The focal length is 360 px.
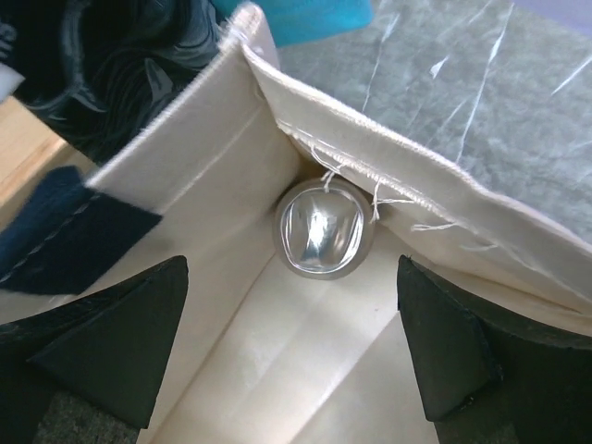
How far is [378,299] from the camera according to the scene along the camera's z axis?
1.080 feet

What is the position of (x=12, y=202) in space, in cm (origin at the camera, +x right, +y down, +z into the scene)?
(-25.8, -1.6, 31.9)

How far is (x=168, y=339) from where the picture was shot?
5.11 inches

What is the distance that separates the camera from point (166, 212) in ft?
0.410

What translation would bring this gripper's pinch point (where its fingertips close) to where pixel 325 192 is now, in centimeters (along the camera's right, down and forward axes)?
(1.7, -3.3, 4.2)

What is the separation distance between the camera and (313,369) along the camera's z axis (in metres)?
0.329

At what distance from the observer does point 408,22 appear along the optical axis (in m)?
0.346

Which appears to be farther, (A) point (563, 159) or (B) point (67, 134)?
(A) point (563, 159)

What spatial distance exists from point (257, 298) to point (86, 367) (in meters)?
0.258

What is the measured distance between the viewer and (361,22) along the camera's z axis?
5.15 inches

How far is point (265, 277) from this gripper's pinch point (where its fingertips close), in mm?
194

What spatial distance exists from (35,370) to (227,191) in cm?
9.4

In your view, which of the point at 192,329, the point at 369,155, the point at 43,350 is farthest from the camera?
the point at 192,329

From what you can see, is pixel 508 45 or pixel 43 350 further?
pixel 508 45

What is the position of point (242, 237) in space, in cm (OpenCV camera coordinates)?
(-3.6, 1.0, 21.7)

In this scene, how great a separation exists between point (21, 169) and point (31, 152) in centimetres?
6.2

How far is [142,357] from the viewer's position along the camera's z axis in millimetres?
110

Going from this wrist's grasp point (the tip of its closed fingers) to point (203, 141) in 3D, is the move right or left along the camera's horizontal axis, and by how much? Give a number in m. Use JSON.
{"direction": "left", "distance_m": 0.025}

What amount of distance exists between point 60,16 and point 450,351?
5.76 inches

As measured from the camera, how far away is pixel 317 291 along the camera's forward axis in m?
0.333

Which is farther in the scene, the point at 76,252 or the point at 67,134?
the point at 67,134

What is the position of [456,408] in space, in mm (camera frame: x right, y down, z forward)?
(38, 47, 89)

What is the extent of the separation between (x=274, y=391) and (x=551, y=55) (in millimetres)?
402

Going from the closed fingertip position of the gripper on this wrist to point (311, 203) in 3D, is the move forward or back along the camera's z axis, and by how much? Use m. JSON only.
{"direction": "forward", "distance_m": 0.042}

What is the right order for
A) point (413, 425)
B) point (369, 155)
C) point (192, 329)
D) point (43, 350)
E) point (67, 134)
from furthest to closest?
point (413, 425), point (192, 329), point (67, 134), point (369, 155), point (43, 350)

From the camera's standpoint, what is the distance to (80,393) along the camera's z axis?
0.263ft

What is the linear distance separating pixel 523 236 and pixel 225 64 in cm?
8.6
